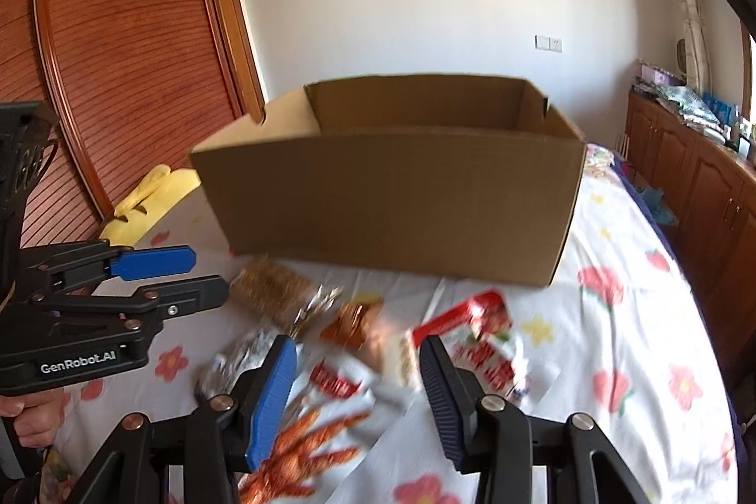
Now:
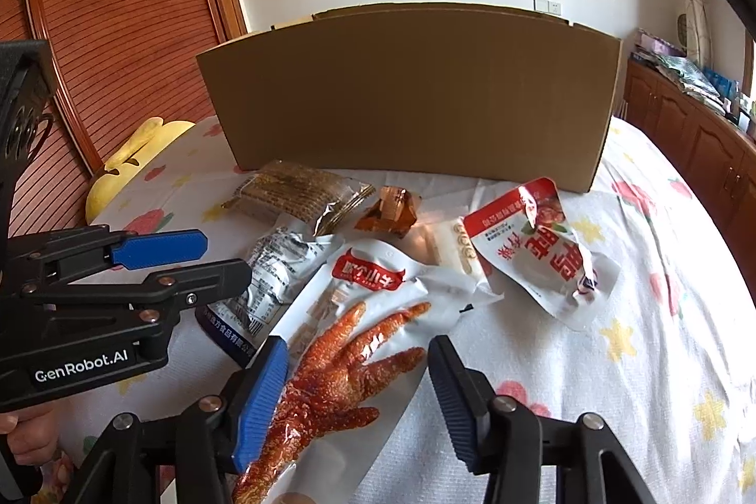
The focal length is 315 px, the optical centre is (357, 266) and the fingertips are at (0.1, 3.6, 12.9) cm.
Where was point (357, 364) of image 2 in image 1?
[305, 454]
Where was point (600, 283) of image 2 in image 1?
[532, 391]
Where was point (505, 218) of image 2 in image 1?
[451, 329]
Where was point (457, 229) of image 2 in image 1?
[403, 343]
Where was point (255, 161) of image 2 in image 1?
[246, 247]
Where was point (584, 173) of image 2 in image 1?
[543, 272]
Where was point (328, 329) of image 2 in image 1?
[291, 425]
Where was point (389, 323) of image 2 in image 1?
[334, 427]
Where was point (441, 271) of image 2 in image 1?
[386, 383]
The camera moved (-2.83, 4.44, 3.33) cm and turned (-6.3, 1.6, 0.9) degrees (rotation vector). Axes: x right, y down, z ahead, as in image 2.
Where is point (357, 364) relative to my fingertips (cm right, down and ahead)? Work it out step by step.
Match in image 1: (305, 454)
Lens distortion: too large to triangulate
Estimated depth ≈ 11.0 cm
Right of the camera ≈ 0.0 cm
Down from the camera ≈ 3.6 cm
Offset = (right, down, depth) - fingertips = (0.0, 3.6, 11.0) - (0.1, 3.6, 12.9) = (-0.1, 0.0, -1.9) cm
Between the fingers? yes
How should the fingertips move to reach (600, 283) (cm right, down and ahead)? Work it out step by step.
Match in image 1: (532, 391)
Lens distortion: too large to triangulate
Estimated depth ≈ 12.5 cm
Right of the camera ≈ 12.4 cm
Down from the camera ≈ 0.9 cm
Offset = (right, down, depth) - fingertips = (12.4, 0.9, 12.5) - (0.1, 3.6, 12.9) = (12.3, -2.7, -0.4) cm
Between the fingers? no
